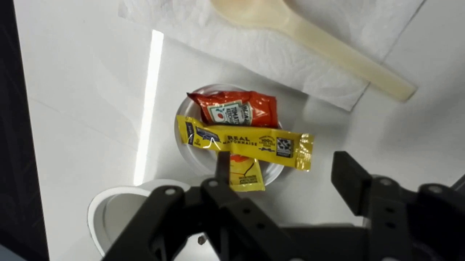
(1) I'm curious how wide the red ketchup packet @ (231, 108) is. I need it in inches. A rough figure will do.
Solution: 1 in
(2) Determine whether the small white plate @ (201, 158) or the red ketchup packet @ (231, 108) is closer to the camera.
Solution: Looks like the red ketchup packet.
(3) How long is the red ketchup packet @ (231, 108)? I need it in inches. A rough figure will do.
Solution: 2 in or so.
